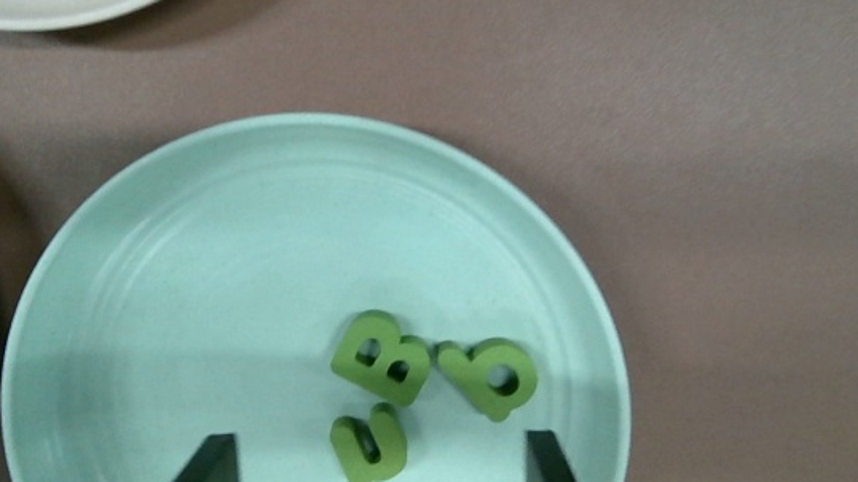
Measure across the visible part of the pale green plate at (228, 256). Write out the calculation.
Physical size ≈ 19.7 cm
Edges: (5, 359), (624, 359)
Size in the image = 624 − 5 = 619 px
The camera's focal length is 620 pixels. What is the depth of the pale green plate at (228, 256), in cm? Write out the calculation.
Distance = focal length × physical size ÷ size in the image = 620 × 19.7 ÷ 619 = 19.7 cm
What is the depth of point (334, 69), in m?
0.208
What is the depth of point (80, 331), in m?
0.207
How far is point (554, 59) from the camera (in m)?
0.206
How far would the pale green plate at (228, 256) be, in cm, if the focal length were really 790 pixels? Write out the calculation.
Distance = focal length × physical size ÷ size in the image = 790 × 19.7 ÷ 619 = 25.1 cm
